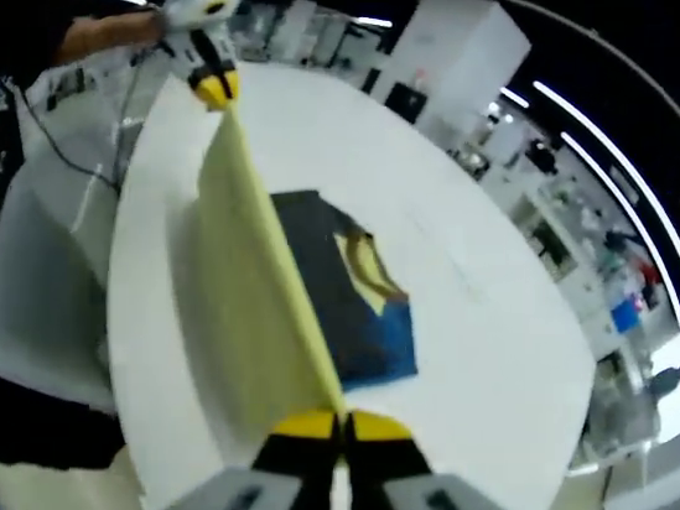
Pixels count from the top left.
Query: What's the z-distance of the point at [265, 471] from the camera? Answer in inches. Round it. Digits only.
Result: 2
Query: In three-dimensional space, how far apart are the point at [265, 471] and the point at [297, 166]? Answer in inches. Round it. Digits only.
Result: 21
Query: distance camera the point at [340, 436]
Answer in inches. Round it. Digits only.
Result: 4
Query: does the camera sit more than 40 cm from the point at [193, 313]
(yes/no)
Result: No.
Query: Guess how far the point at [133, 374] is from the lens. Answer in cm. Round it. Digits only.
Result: 17
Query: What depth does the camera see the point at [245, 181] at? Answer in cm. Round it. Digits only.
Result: 17
